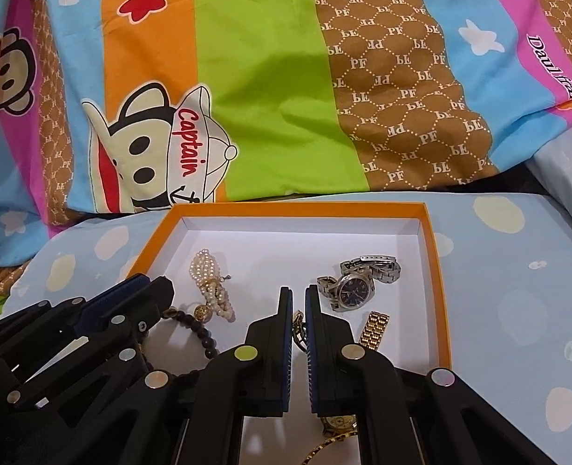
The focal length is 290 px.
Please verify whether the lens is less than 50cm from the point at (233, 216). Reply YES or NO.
YES.
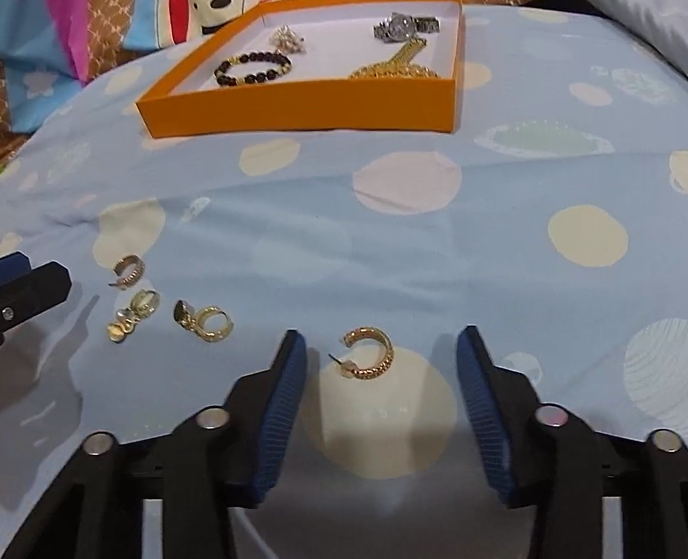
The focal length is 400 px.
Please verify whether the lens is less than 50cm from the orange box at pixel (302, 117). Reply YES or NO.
YES.
